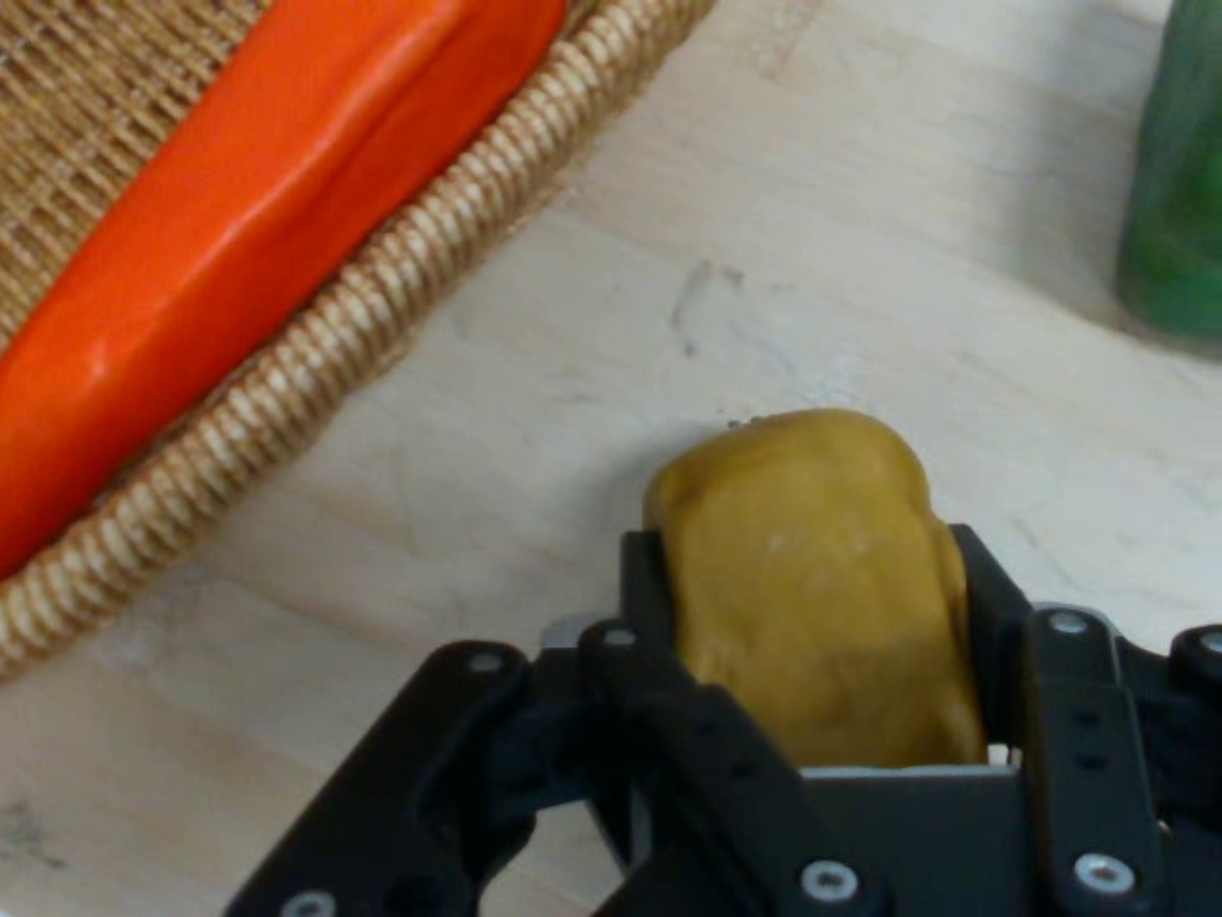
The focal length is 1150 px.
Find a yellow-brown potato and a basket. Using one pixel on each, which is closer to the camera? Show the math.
Yellow-brown potato: pixel (821, 583), depth ≈ 16.9 cm
Basket: pixel (100, 77), depth ≈ 24.7 cm
Compare the depths: 16.9 < 24.7
Closer to the camera: yellow-brown potato
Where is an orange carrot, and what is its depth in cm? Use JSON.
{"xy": [346, 100], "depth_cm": 20.5}
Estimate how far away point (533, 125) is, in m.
0.166
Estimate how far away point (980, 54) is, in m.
0.260
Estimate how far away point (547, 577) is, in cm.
22.7
